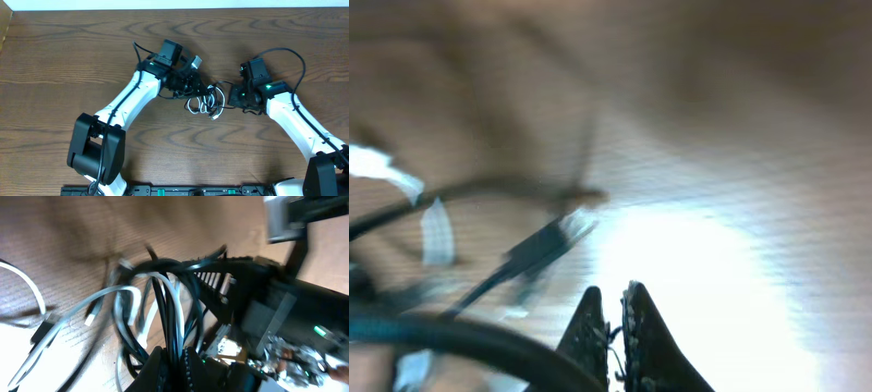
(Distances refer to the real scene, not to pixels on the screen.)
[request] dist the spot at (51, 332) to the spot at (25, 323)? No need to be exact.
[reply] 25 mm
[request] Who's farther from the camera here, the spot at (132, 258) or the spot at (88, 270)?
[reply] the spot at (132, 258)
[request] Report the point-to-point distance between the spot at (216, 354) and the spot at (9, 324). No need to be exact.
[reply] 455 mm
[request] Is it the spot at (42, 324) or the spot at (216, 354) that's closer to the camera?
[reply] the spot at (42, 324)
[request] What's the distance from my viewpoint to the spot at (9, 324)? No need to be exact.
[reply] 149 mm
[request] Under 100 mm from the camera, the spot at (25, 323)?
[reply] no
